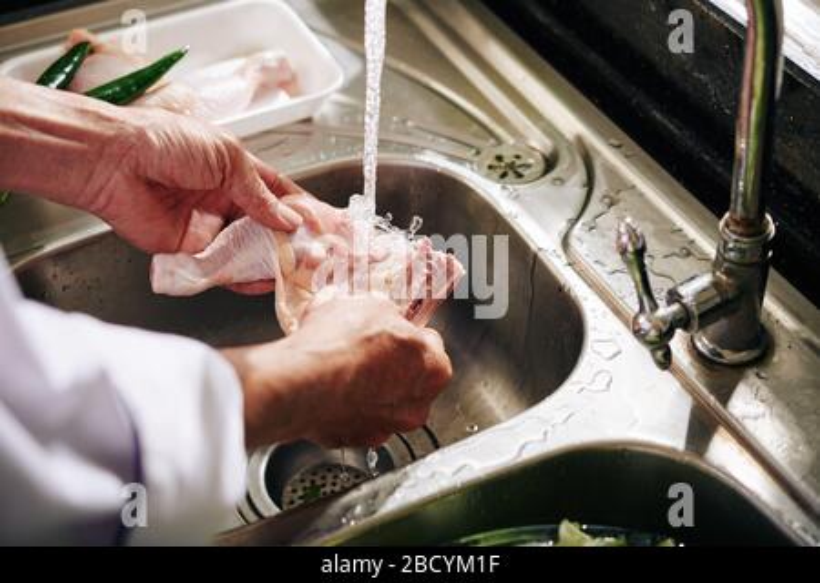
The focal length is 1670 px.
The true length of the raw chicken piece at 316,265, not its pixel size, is 0.7 feet.
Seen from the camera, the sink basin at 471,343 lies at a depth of 4.3 feet.
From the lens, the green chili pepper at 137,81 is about 4.2 feet away.
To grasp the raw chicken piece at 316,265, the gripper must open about 0.3 feet.
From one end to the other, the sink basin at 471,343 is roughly 1.4 feet.
